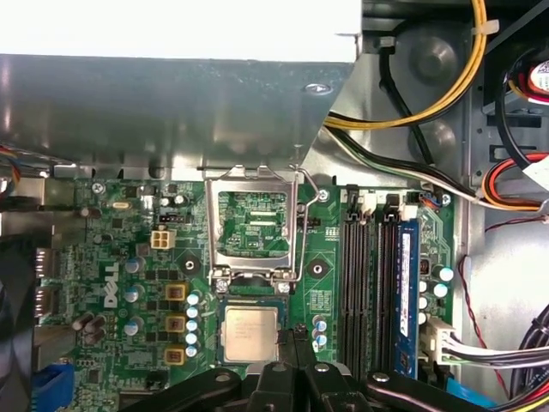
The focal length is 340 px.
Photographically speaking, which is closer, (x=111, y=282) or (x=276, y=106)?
(x=276, y=106)

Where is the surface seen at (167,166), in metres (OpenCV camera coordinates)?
(-0.065, -0.026, 0.204)

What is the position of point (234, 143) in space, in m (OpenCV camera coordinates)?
(-0.016, -0.026, 0.134)

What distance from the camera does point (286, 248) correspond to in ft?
0.659

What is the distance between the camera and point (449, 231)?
0.200 meters

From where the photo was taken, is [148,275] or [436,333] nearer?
[436,333]

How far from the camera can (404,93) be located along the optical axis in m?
0.213

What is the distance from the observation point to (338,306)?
7.83 inches

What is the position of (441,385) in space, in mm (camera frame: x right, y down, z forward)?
(89, 94, 180)

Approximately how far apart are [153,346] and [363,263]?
133 millimetres

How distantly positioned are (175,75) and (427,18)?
20.6 centimetres

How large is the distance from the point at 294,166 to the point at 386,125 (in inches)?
1.97

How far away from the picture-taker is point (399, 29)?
0.694 feet

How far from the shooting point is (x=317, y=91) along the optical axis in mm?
75

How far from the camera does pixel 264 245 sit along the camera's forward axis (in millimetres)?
201

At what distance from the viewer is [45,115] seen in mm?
100

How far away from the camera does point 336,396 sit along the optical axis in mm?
87

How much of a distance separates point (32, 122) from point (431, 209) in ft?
0.647

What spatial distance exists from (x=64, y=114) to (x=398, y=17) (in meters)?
0.202

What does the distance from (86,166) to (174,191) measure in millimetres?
62

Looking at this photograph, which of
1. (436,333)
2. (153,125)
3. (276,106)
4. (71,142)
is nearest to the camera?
(276,106)

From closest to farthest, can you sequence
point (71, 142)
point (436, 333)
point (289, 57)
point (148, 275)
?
point (289, 57) → point (71, 142) → point (436, 333) → point (148, 275)
